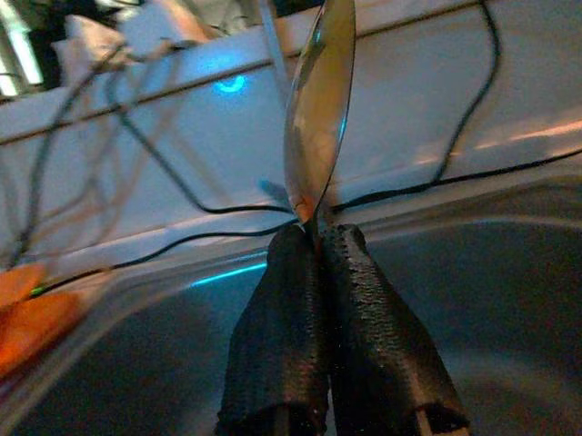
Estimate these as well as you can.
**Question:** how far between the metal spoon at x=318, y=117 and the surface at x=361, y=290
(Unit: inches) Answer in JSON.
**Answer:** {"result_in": 2.1}

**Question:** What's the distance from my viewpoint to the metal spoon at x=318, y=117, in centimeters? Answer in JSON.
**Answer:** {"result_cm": 10.1}

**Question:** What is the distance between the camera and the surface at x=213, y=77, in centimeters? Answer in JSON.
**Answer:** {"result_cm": 40.9}

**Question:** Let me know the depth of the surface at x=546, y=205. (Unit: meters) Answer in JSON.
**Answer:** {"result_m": 0.339}

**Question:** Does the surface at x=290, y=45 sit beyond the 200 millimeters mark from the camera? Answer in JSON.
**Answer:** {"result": true}

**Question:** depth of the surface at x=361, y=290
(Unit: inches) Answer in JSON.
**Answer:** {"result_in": 2.7}

